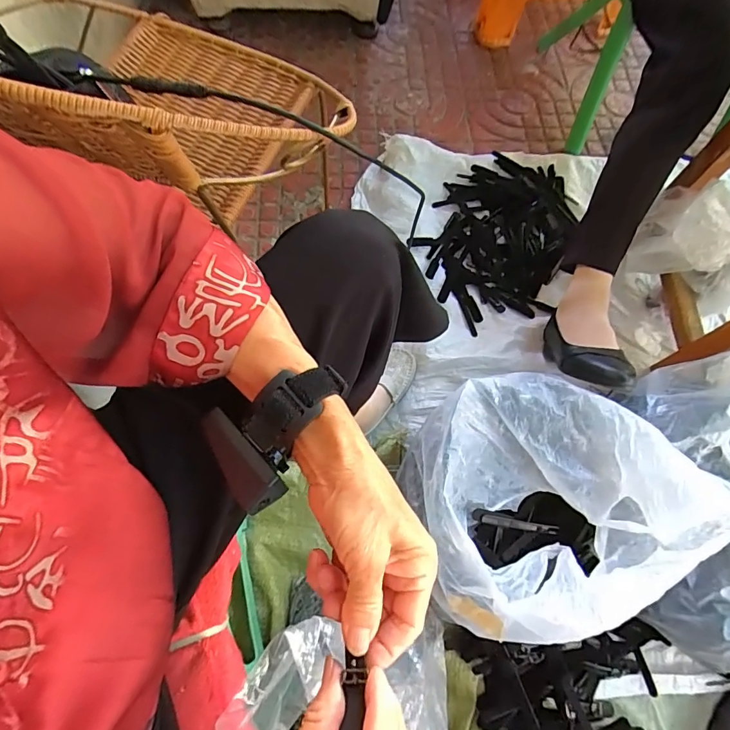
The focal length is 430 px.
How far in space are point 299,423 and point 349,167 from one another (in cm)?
77.6

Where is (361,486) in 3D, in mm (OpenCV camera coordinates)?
(-2, 68, 241)

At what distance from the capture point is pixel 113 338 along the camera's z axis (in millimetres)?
295

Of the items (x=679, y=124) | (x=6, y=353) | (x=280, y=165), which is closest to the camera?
(x=6, y=353)

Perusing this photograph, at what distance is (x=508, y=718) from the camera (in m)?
0.513

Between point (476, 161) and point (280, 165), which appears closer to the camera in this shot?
point (280, 165)

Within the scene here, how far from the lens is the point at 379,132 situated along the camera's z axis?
864mm

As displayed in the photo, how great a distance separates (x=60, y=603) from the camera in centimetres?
24.3

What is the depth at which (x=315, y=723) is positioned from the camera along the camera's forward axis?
0.697 feet

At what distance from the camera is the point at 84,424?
0.272 m

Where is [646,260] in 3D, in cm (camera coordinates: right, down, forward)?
(41.8, -15.5, 64.1)

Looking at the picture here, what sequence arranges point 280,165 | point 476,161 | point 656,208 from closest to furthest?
point 280,165, point 656,208, point 476,161

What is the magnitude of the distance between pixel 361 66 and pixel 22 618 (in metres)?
1.193

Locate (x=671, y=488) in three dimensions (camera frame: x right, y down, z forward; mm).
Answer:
(325, 132, 458)

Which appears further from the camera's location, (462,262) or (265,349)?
(462,262)

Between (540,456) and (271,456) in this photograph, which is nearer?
(271,456)

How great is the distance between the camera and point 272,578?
0.586 m

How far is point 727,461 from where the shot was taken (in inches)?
20.72

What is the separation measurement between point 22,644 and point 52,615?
0.074 ft

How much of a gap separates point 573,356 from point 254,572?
53.0 centimetres

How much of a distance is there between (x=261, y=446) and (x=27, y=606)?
14.1 cm

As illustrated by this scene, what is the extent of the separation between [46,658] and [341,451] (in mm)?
190

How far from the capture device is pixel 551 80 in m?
1.006
